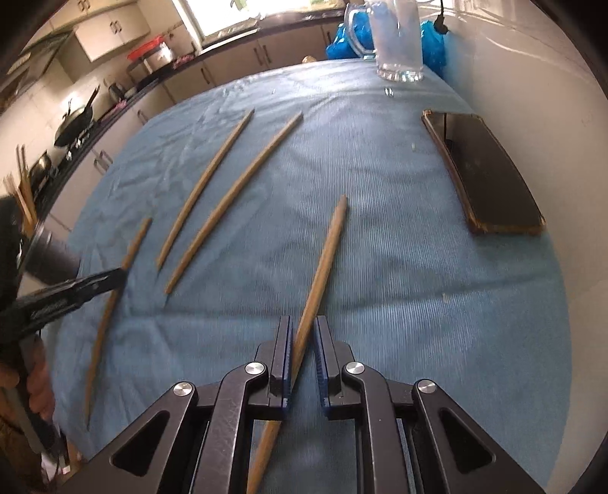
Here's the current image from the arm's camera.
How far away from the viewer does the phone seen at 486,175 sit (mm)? Roughly 140 mm from the viewpoint.
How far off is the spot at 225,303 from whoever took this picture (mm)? It's 152 mm away.
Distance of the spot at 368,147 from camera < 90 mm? no
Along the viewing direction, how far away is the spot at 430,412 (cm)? Close to 5.1 cm.
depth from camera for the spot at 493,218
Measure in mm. The depth is 124 mm.
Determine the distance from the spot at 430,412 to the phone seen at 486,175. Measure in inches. Somewhere around 7.5 in.
